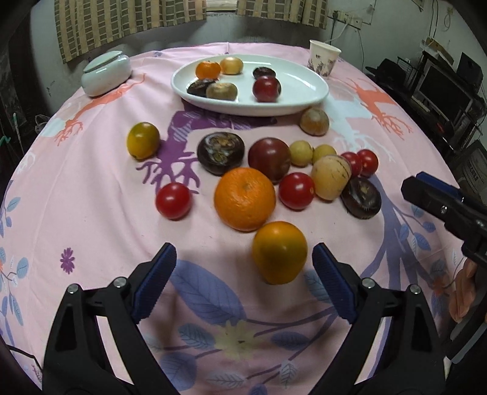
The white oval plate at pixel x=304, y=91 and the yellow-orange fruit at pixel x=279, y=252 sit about 0.282 meters from each other.
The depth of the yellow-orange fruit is 0.108 meters.
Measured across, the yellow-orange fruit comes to 0.036 meters.
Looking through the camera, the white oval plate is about 0.276 meters away.
